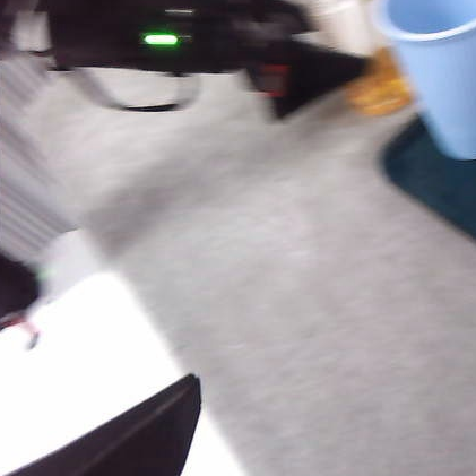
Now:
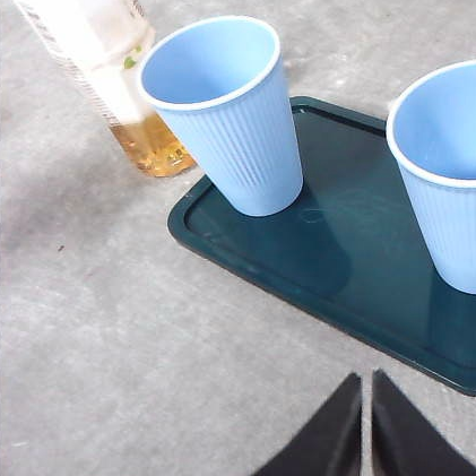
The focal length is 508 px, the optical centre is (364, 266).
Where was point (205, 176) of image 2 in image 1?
[416, 117]
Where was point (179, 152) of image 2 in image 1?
[397, 89]
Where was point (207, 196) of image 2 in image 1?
[416, 136]
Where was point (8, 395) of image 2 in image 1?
[233, 301]
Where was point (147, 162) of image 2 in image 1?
[366, 99]
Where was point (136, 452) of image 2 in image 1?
[333, 371]
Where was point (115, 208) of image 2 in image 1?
[331, 145]
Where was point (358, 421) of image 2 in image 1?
on the gripper
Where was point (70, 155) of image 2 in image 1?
hidden
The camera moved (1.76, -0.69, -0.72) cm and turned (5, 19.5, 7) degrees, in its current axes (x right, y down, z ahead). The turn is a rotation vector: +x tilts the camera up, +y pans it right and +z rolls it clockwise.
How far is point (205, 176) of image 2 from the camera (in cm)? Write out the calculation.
Same point in image 1: (416, 117)
Lens distortion: small
With the camera's turn undone = (416, 117) rotated by (-5, -19.5, -7) degrees = (225, 166)
Shift in x = 225 − 205 = 20 px
Pixels from centre = 225 − 364 = -139 px
Depth = (focal length × move right − pixels from centre × move ahead) ÷ shift = (508 × 1.76 − (-139) × (-0.72)) ÷ 20 = (894.08 − 100.08) ÷ 20 = 794 ÷ 20 = 39.7 cm
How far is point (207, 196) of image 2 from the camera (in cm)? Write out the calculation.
Same point in image 1: (416, 136)
Lens distortion: small
With the camera's turn undone = (416, 136) rotated by (-5, -19.5, -7) degrees = (228, 185)
Shift in x = 228 − 207 = 21 px
Pixels from centre = 228 − 364 = -136 px
Depth = (focal length × move right − pixels from centre × move ahead) ÷ shift = (508 × 1.76 − (-136) × (-0.72)) ÷ 21 = (894.08 − 97.92) ÷ 21 = 796.16 ÷ 21 = 37.9 cm
